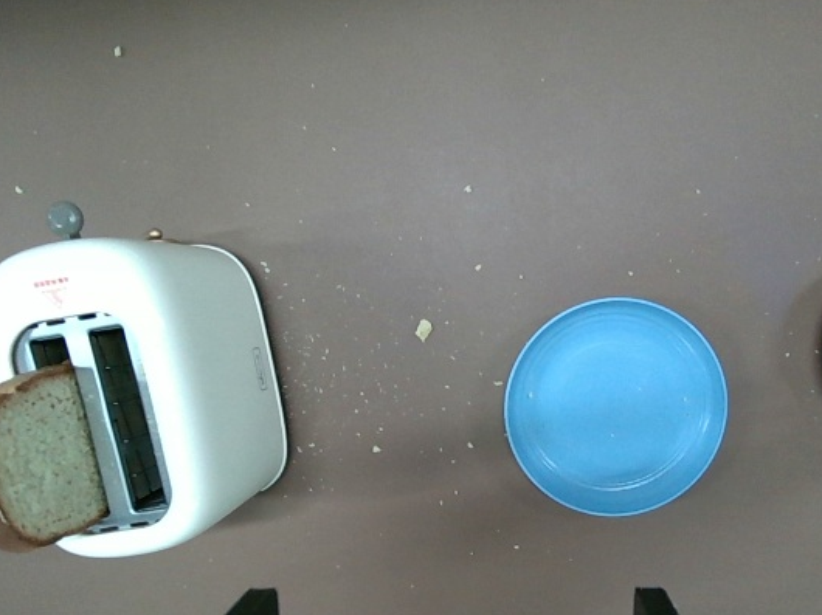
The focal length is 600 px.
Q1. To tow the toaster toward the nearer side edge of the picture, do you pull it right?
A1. no

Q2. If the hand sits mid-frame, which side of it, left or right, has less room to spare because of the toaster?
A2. left

